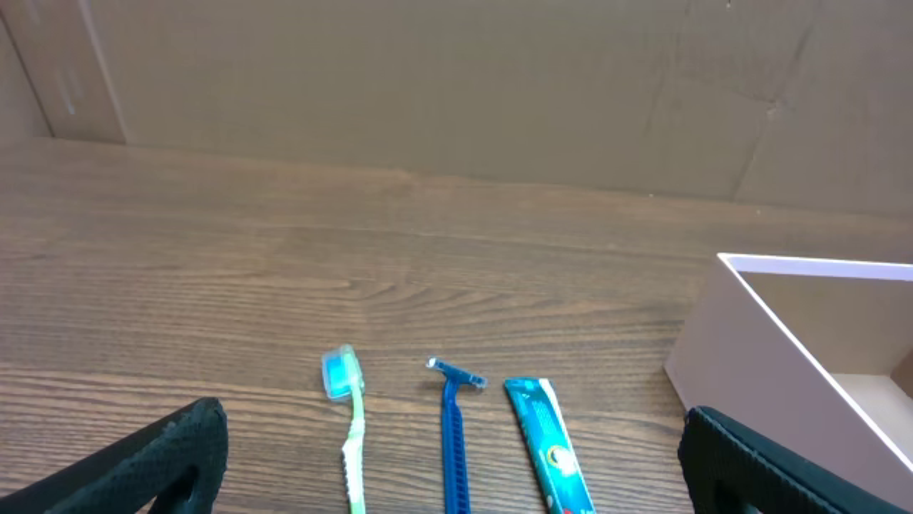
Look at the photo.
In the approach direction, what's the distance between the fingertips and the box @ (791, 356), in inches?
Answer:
Around 4.7 in to go.
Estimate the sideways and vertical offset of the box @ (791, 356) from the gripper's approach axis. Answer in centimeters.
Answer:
The gripper should go 17.1 cm right and 7.6 cm down.
